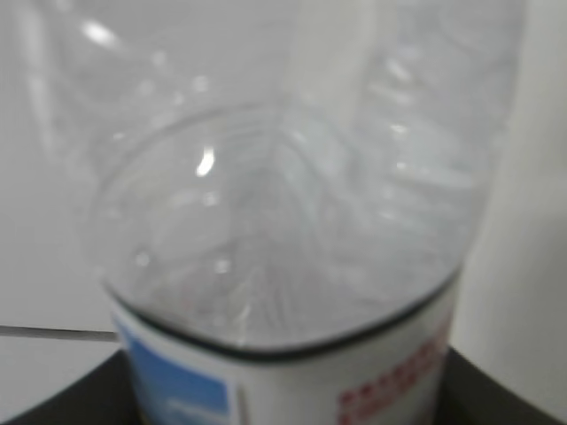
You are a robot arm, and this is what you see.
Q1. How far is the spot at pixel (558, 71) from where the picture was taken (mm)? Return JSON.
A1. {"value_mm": 184}

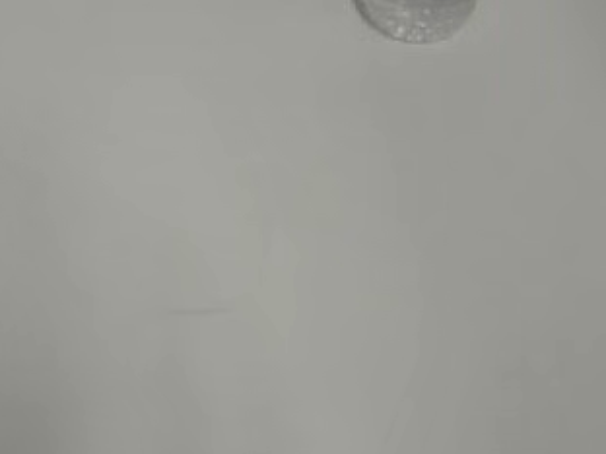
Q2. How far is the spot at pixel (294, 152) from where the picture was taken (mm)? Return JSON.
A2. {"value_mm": 465}

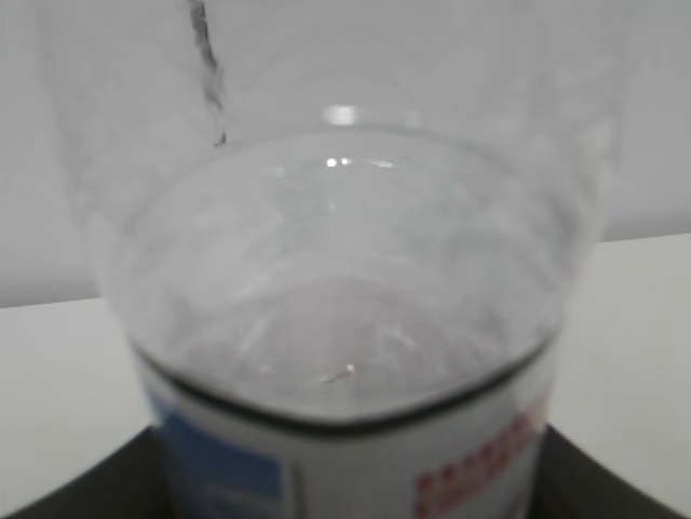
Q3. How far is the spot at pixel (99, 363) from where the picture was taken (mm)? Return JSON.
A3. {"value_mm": 291}

